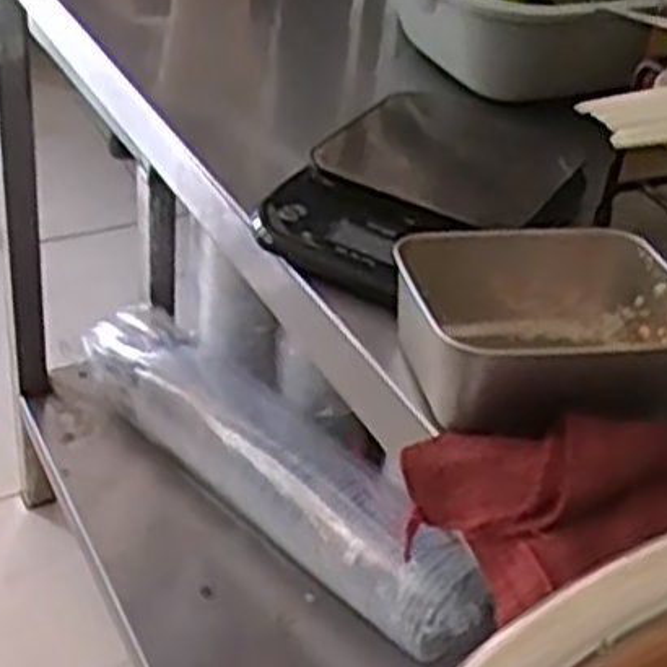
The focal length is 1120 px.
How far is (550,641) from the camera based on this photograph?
185 millimetres

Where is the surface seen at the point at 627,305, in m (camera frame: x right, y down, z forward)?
(0.148, -0.015, 0.572)

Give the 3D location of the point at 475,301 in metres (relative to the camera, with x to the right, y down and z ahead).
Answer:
(0.072, -0.016, 0.572)

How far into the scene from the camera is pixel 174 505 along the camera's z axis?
4.101 feet

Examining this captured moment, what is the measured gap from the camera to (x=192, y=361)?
132.6 centimetres

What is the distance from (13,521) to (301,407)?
17.33 inches

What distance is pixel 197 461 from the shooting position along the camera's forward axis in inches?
47.83

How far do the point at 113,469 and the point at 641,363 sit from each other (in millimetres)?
871

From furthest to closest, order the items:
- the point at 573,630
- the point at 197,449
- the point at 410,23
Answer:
1. the point at 197,449
2. the point at 410,23
3. the point at 573,630

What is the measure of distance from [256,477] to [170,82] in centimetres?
41.8

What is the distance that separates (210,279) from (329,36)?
41.5 centimetres

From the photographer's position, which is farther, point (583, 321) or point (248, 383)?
point (248, 383)

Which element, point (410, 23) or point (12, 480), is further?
point (12, 480)

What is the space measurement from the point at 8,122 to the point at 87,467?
39.2 centimetres

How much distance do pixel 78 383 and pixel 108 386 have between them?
1.88 inches

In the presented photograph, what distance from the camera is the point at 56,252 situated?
6.017 ft

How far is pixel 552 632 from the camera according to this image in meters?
0.186

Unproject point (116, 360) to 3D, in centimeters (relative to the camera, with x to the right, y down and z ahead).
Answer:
(-25.6, 3.2, 130.9)

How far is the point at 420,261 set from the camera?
548mm

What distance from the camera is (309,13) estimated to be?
145.6 cm

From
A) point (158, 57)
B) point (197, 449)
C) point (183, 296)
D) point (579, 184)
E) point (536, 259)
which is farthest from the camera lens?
point (183, 296)

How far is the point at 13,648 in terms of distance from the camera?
1.275 meters

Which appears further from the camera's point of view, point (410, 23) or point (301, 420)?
point (301, 420)
